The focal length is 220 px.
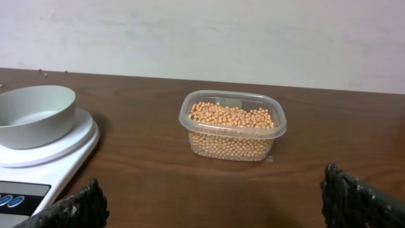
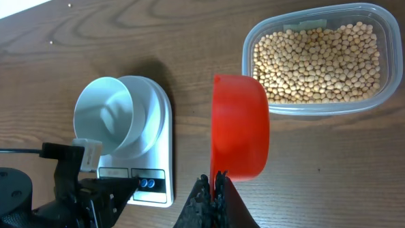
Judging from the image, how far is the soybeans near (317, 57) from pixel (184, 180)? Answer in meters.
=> About 0.264 meters.
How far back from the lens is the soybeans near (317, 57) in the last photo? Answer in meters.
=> About 0.259 meters.
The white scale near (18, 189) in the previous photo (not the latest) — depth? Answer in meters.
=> About 0.267 meters.
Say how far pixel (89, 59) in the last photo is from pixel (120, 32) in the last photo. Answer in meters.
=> About 0.093 meters.
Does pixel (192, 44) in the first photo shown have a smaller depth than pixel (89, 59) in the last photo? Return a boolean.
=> False
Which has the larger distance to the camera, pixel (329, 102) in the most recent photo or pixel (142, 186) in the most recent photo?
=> Pixel (142, 186) in the most recent photo.
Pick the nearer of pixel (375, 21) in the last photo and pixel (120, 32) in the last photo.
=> Pixel (375, 21) in the last photo.
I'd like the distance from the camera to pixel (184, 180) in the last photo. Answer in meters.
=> About 0.363 meters.
